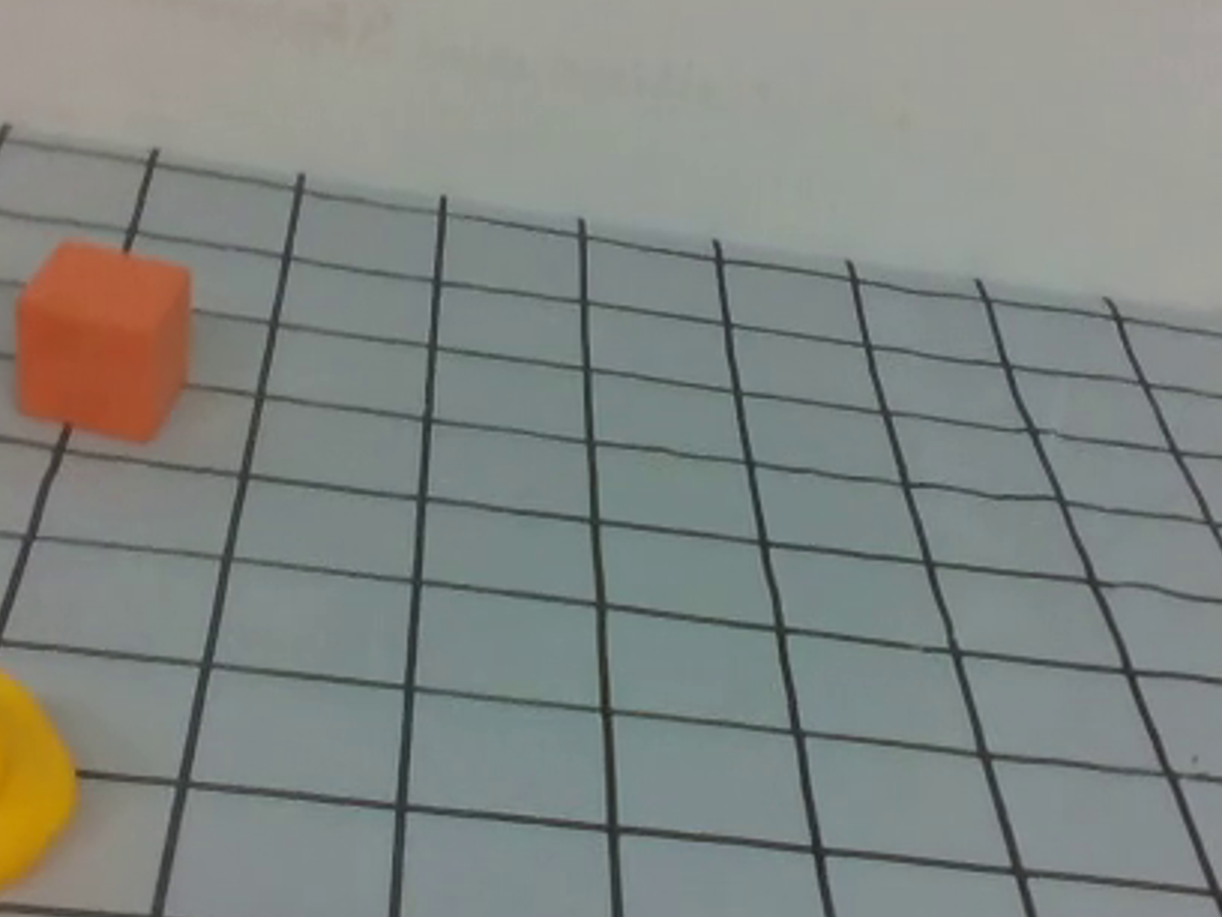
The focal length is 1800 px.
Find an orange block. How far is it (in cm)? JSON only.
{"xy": [100, 316], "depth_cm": 47.9}
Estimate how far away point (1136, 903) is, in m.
0.432
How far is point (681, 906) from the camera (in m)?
0.404
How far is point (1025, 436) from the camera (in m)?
0.592
